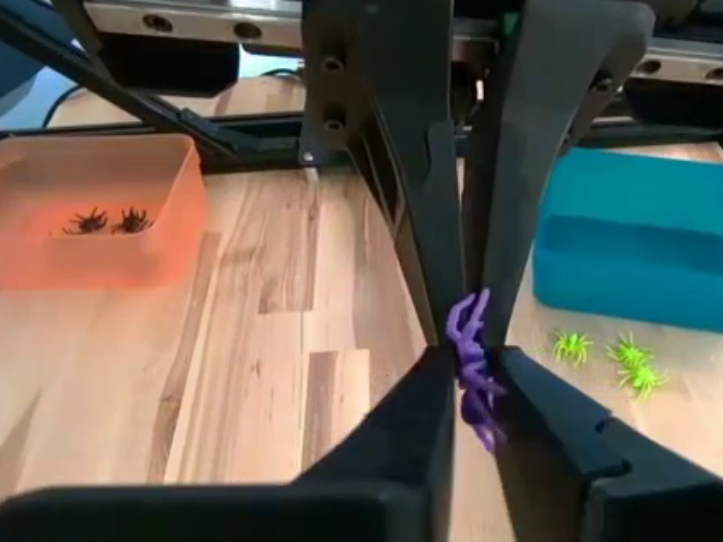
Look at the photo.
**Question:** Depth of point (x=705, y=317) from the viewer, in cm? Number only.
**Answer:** 37.6

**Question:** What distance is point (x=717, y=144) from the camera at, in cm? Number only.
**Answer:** 52.9

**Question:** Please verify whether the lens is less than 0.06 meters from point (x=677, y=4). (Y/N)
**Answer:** N

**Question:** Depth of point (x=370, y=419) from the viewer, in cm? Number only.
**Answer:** 7.4

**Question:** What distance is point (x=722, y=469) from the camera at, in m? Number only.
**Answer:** 0.323

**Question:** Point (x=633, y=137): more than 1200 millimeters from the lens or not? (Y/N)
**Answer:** N

